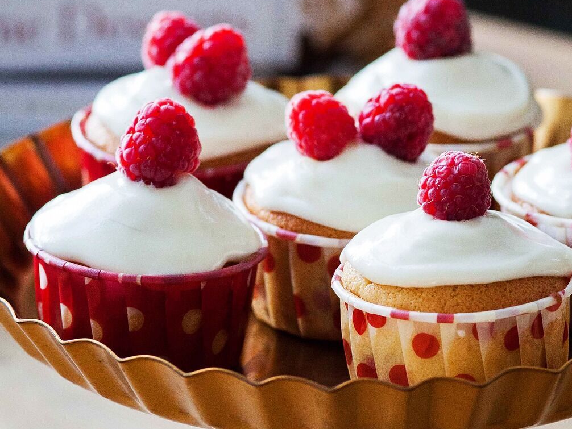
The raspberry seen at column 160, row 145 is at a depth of 55.4 cm.
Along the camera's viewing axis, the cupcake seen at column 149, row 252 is 55.0 cm out.
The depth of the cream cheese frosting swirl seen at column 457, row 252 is 53.6 cm.
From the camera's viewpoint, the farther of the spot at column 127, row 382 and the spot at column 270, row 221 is the spot at column 270, row 221.
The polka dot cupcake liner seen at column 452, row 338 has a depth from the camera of 53.8 cm.
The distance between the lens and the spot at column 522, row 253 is 54.2 cm.
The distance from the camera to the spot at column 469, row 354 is 54.1 cm.
